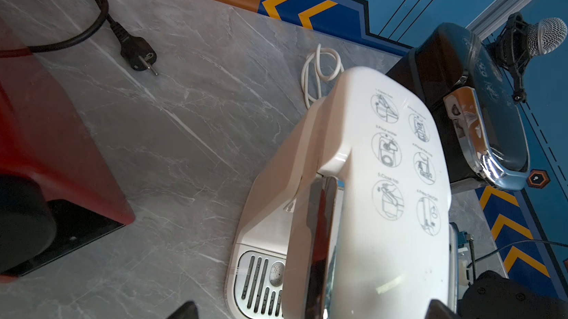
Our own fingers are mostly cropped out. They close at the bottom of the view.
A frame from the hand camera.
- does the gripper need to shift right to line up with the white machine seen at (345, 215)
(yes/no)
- Yes
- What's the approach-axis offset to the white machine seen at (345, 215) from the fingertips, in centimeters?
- 3.8 centimeters
